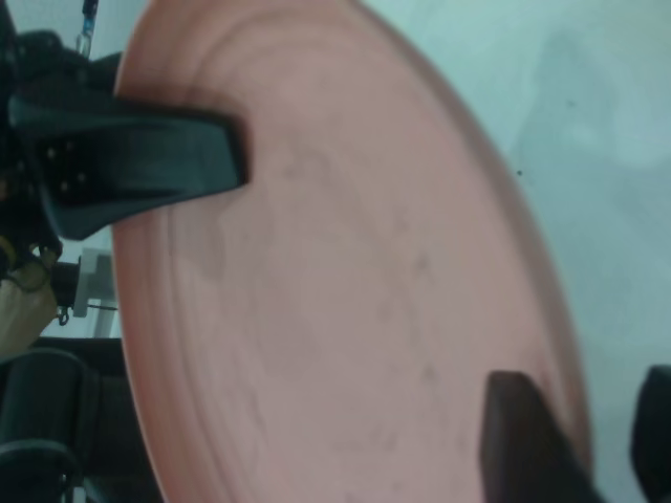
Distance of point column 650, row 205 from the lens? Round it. About 12in from the camera.
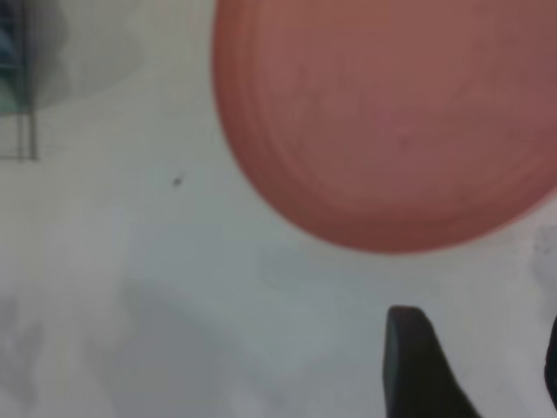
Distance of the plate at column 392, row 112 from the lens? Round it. About 10in from the camera.
